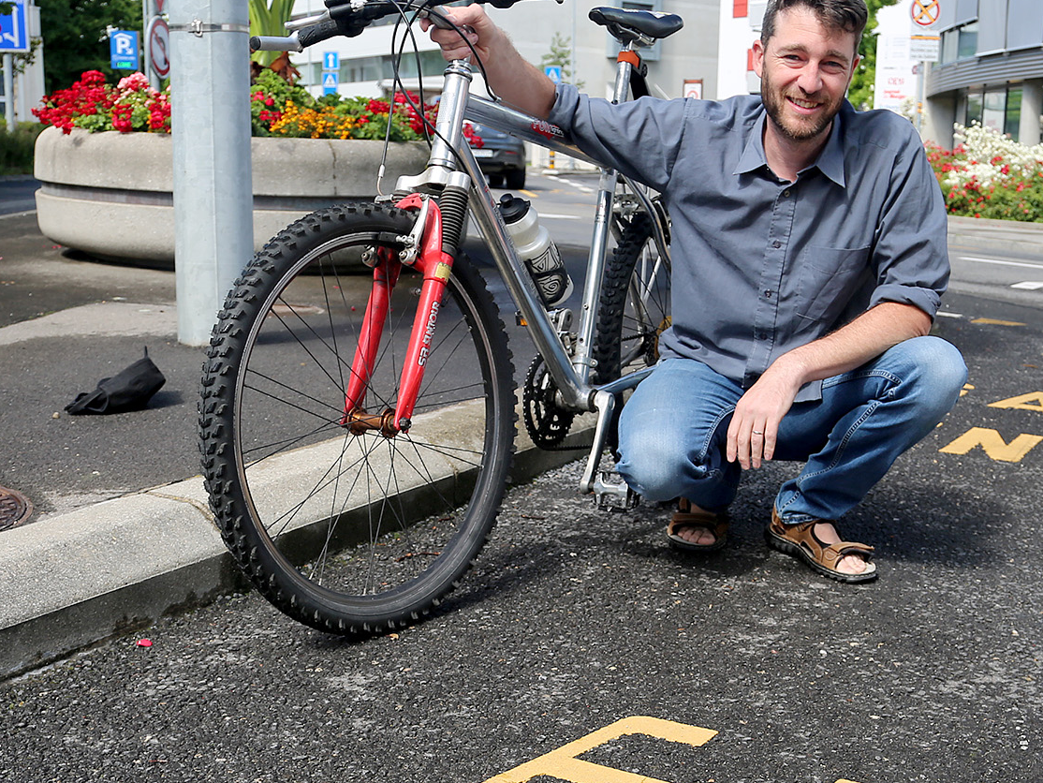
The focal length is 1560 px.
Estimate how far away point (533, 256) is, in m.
4.38
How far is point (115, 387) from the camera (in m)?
5.61
